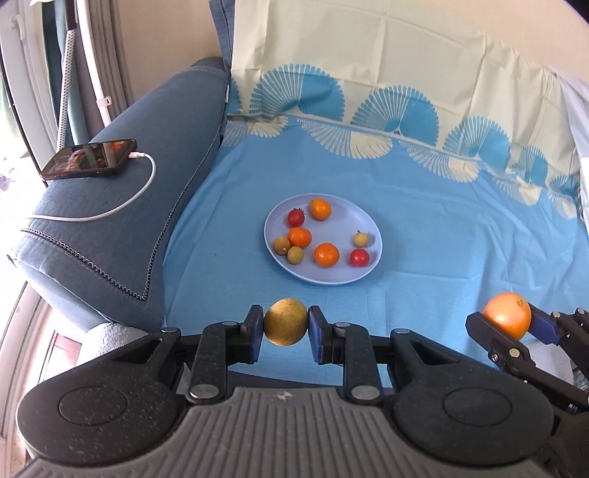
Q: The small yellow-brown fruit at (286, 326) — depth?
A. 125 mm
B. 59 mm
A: A
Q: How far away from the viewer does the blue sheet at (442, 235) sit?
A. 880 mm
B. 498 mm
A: B
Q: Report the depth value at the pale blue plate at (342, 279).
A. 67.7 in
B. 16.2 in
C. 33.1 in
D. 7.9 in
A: B
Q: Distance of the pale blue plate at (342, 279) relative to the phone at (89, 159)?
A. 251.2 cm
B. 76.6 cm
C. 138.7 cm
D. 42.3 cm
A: D
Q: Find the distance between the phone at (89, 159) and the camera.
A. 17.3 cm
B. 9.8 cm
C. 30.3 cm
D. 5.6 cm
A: C
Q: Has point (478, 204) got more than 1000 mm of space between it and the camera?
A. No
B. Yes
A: A
